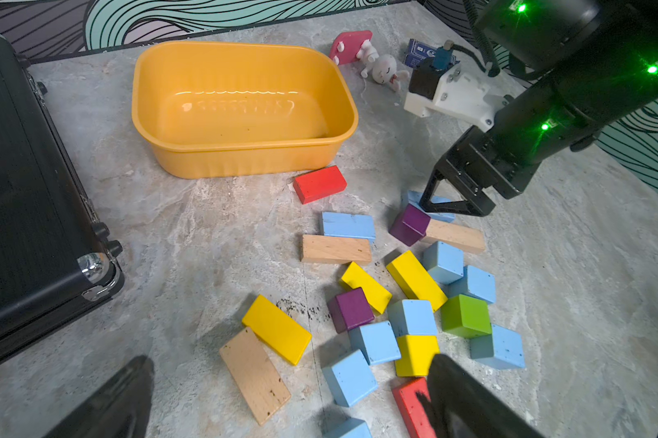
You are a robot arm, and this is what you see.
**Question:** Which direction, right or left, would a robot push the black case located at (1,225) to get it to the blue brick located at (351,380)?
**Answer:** right

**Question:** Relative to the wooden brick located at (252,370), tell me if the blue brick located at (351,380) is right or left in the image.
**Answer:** right

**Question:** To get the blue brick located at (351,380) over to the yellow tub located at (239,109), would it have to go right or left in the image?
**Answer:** left

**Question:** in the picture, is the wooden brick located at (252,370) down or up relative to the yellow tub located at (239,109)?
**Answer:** down

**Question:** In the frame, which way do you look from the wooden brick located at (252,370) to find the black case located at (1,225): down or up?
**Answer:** up

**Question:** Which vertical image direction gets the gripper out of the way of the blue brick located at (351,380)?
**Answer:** up

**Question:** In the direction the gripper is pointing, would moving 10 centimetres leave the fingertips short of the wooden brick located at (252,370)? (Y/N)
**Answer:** N

